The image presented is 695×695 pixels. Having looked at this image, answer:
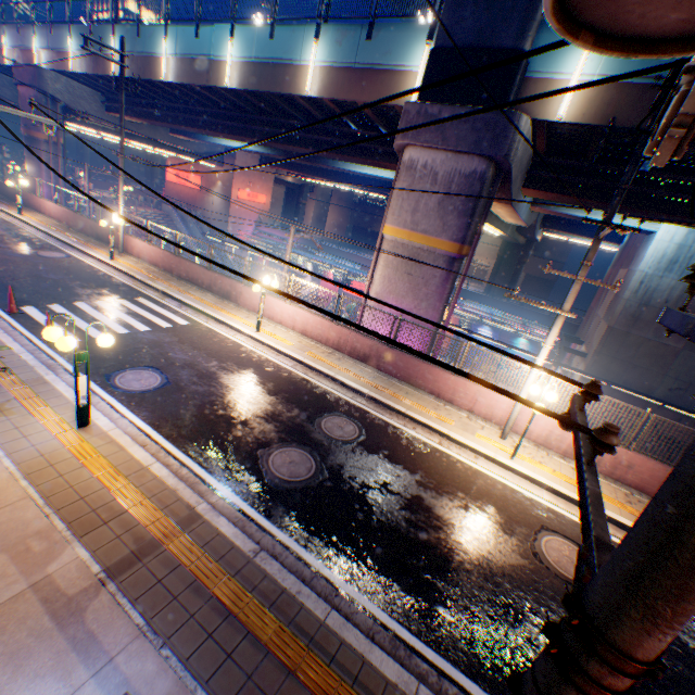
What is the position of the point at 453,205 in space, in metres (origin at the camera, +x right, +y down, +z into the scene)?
(3.73, -4.99, 12.23)

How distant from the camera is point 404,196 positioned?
42.7 feet

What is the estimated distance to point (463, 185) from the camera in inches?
470

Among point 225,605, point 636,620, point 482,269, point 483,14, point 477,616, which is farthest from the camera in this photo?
point 482,269

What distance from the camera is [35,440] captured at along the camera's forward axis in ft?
21.2

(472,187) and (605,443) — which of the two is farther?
(472,187)

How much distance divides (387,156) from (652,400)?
17.4 metres

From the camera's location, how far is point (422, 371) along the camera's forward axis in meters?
12.3

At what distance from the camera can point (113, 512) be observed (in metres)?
5.54

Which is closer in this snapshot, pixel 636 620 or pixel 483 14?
pixel 636 620

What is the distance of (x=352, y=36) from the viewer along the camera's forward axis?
13.5 meters

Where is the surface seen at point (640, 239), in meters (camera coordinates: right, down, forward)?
(16.78, -6.19, 19.92)

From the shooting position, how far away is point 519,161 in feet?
40.4

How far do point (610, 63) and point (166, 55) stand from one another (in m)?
20.7

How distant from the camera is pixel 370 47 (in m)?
13.3

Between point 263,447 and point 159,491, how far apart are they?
2403mm

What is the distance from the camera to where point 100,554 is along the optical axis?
4918mm

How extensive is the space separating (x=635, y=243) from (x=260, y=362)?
2287cm

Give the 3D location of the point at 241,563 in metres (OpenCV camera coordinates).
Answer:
(-1.61, 3.28, 5.28)

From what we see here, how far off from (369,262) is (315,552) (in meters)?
34.3

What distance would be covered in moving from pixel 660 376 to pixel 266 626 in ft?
71.1

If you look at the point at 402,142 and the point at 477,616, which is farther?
the point at 402,142

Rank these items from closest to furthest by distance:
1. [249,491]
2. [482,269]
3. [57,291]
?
[249,491]
[57,291]
[482,269]
